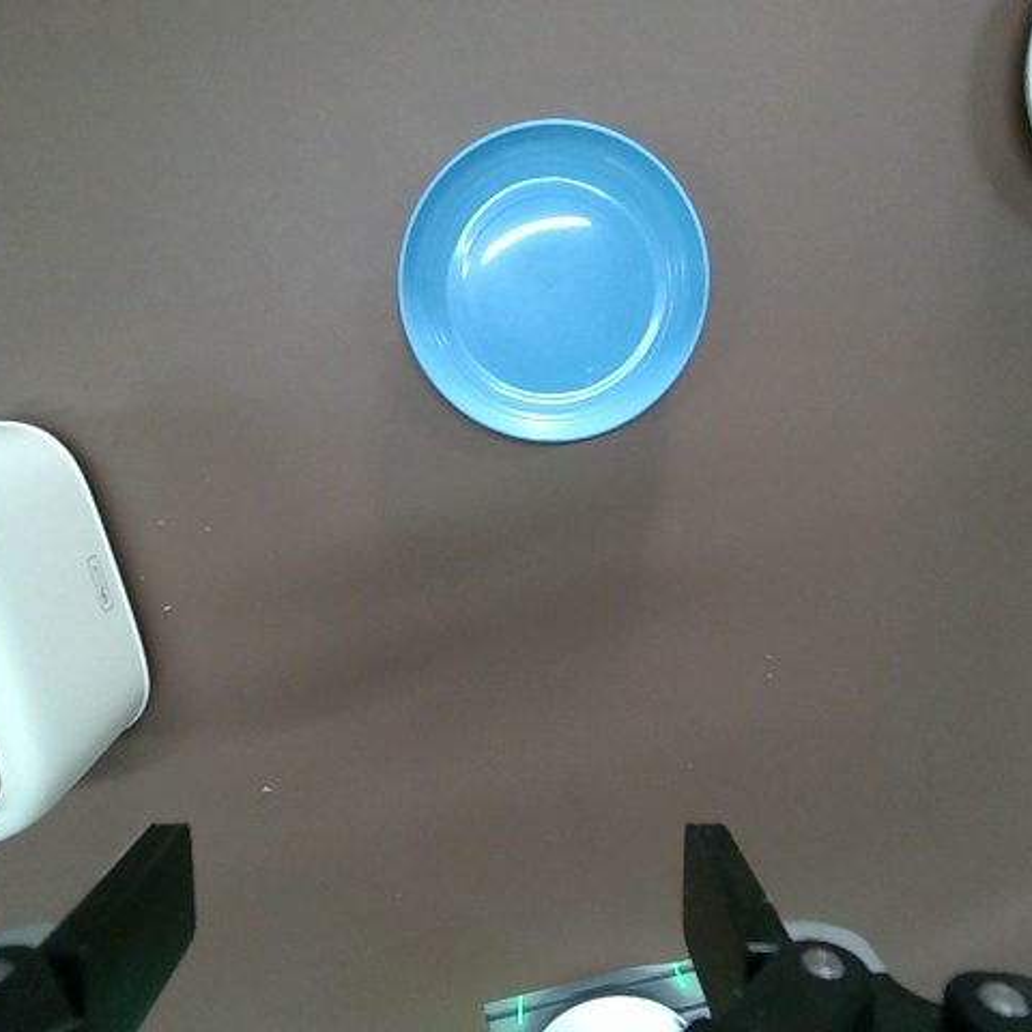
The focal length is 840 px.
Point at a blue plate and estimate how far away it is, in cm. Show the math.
Pixel: (553, 284)
Opposite edges: (554, 121), (554, 441)
Span in the image = 441 - 121 = 320 px
Physical span: about 19.9 cm
Distance from the camera = focal length * physical span / span in the image = 840 * 19.9 / 320 = 52.2 cm
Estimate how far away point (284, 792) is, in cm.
63.3
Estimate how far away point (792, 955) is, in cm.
10.7
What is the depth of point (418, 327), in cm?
53.9
